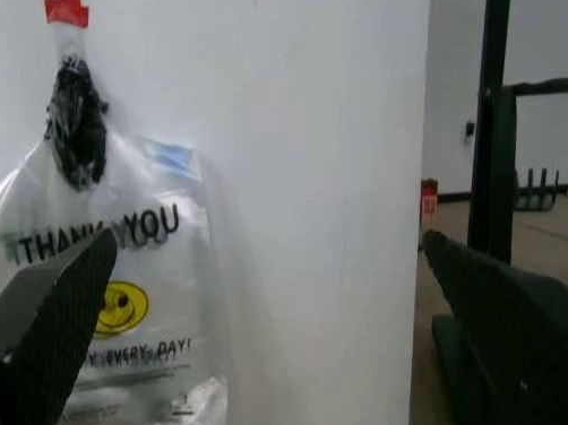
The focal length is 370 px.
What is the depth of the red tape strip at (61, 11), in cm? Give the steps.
Real span ~ 5.9 cm
Edges: (45, 11), (88, 11)
Span in the image = 88 - 45 = 43 px
Depth = focal length * real span / span in the image = 370 * 5.9 / 43 = 50.8 cm
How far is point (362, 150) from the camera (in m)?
0.551
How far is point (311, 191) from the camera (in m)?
0.559
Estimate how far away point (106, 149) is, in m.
0.510
